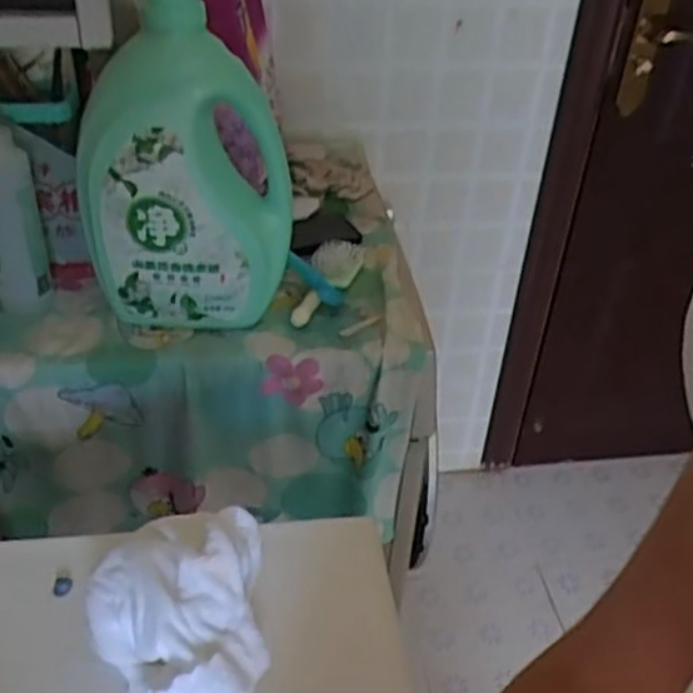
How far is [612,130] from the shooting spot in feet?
4.57

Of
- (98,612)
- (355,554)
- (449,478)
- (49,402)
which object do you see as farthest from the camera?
(449,478)

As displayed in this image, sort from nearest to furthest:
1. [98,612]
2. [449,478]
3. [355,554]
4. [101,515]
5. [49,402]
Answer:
[98,612]
[355,554]
[49,402]
[101,515]
[449,478]

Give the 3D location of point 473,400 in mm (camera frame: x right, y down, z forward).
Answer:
(287, 123, 1808)

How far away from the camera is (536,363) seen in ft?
5.76

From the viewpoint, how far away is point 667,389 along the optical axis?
72.04 inches

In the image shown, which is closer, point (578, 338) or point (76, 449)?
point (76, 449)

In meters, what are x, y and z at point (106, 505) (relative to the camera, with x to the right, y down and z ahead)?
(-0.297, 0.198, 0.984)

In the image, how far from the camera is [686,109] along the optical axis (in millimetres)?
1394

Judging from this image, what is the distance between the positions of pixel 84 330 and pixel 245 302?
0.604ft

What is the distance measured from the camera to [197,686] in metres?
0.49

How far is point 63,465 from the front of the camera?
0.94 m

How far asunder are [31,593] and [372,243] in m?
0.66

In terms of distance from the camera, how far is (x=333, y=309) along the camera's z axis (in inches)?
38.04

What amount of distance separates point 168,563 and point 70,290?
0.55 m

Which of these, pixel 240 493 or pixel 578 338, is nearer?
pixel 240 493

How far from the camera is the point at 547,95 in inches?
55.58

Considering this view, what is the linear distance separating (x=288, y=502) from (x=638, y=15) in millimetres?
934

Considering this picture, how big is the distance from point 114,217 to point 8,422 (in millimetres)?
260

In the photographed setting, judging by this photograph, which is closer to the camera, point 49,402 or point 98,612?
point 98,612

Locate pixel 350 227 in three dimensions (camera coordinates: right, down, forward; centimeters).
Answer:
(0.6, -16.7, 112.6)

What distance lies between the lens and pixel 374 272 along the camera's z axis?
105.5cm

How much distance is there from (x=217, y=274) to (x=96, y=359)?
0.16 m
